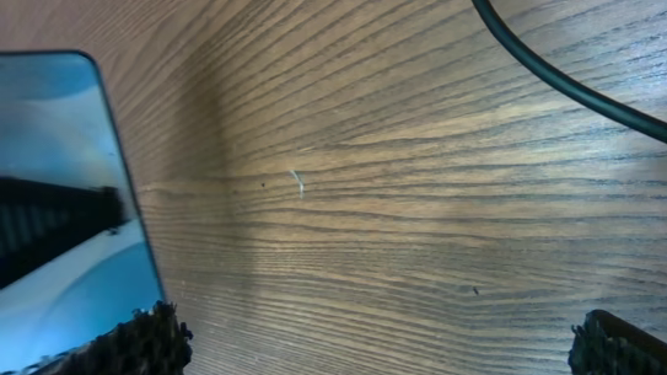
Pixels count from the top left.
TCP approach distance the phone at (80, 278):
78 millimetres
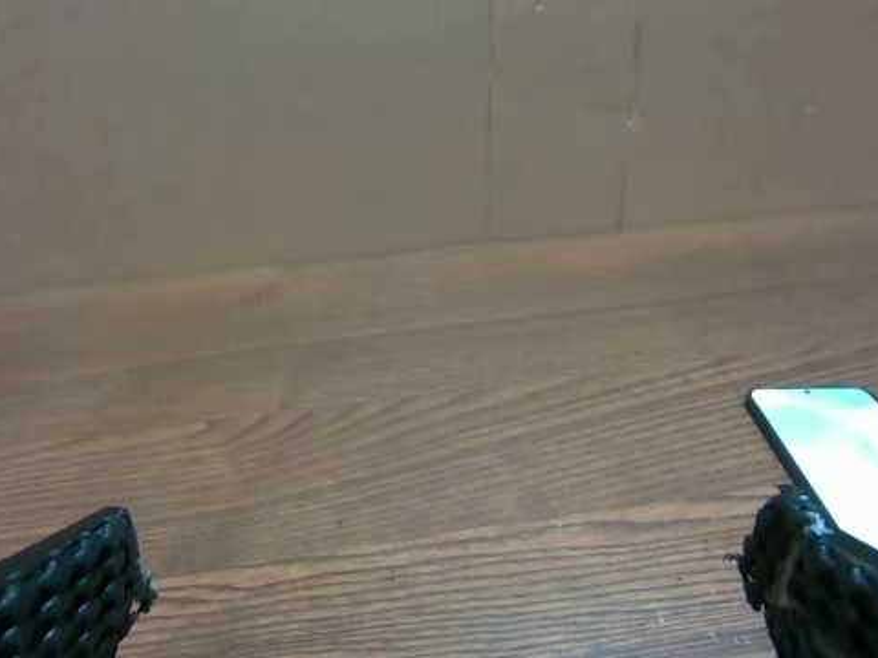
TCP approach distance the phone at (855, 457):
189 millimetres
